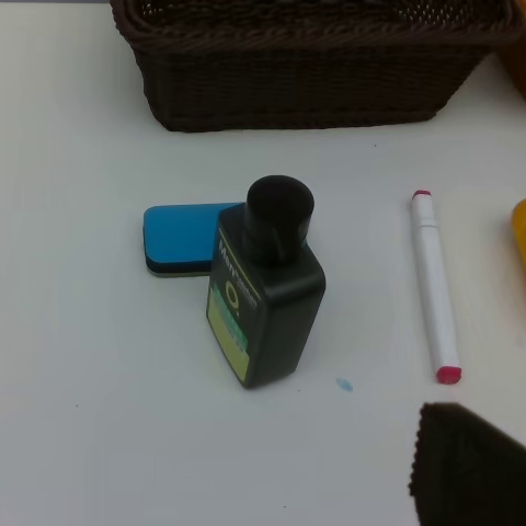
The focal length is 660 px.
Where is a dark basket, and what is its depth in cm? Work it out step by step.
Pixel: (225, 65)
Edges: (139, 65), (475, 65)
Apparent size = 475 - 139 = 336 px
Physical size ≈ 24.6 cm
Distance from the camera = focal length · physical size / apparent size = 660 · 24.6 / 336 = 48.3 cm
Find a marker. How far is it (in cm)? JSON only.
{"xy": [426, 236], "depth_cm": 46.2}
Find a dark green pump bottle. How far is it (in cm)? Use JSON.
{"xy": [266, 278], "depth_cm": 32.4}
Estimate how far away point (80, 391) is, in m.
0.394
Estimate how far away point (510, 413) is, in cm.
40.3
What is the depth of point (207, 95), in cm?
48.5
